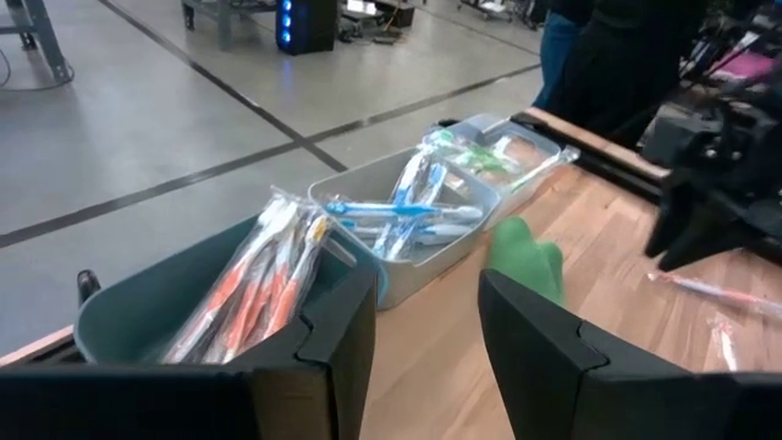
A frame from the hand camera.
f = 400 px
To line the gripper up with the dark bin at pixel x=146, y=324, it needs to move 20.4 centimeters to the left.
